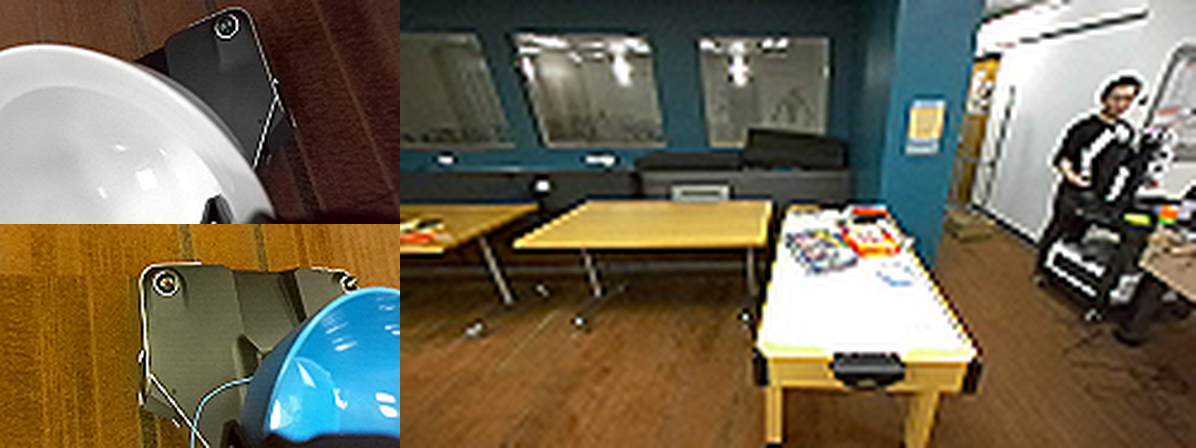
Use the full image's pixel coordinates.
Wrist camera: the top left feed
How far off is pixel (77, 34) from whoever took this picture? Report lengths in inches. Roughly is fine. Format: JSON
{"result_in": 43}
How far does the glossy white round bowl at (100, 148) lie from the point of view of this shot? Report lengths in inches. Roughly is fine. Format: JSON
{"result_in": 6}
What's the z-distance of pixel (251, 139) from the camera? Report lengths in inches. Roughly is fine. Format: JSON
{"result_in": 17}
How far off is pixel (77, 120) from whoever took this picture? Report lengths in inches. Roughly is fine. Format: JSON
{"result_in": 6}
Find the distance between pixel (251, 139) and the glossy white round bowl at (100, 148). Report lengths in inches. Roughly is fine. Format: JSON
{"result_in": 13}
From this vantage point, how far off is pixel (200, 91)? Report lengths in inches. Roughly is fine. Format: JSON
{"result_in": 19}
